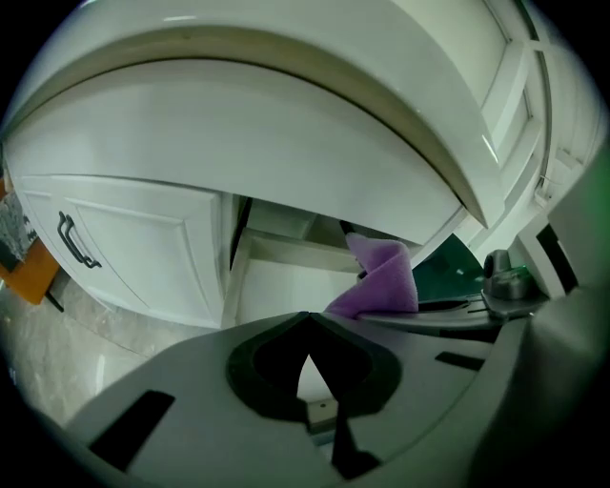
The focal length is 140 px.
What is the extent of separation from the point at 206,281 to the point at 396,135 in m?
0.273

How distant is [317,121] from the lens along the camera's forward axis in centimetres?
7.5

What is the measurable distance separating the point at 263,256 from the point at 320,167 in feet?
0.533

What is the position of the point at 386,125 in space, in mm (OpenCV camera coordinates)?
(56, -84, 78)

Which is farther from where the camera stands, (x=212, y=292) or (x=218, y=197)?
(x=212, y=292)

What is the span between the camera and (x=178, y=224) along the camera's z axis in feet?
0.364

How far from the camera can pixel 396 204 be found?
0.439ft

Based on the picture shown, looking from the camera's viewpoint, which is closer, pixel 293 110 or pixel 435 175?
pixel 293 110

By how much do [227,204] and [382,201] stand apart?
0.489 feet

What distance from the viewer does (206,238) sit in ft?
0.424

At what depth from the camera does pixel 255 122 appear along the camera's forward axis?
7.1cm

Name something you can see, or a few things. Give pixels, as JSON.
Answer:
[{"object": "dark handle", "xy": [71, 243]}, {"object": "closed cabinet door", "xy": [144, 249]}]

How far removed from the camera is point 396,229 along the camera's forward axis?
0.163 metres

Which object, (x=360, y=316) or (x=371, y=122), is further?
(x=360, y=316)

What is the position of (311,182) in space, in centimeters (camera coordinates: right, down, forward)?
(0.3, -4.7, 10.8)

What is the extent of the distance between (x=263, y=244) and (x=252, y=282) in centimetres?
5.9

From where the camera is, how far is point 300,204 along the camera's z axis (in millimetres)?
122

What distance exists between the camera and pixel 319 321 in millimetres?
91
